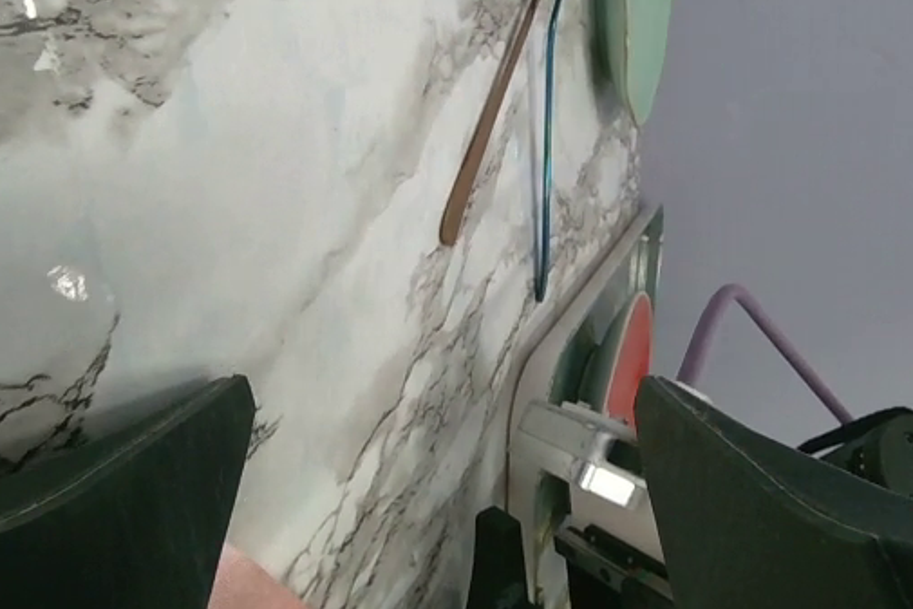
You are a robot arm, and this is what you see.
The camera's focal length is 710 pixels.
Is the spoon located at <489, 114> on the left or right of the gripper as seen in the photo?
Right
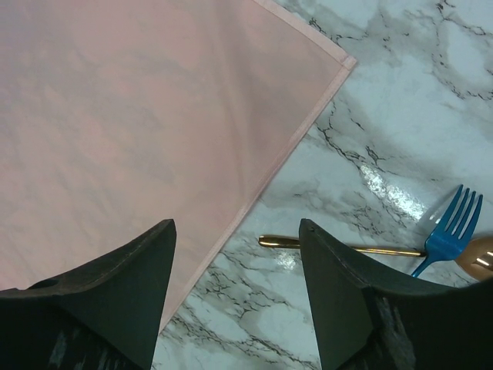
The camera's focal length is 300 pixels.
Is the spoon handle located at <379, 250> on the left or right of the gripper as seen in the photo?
Right
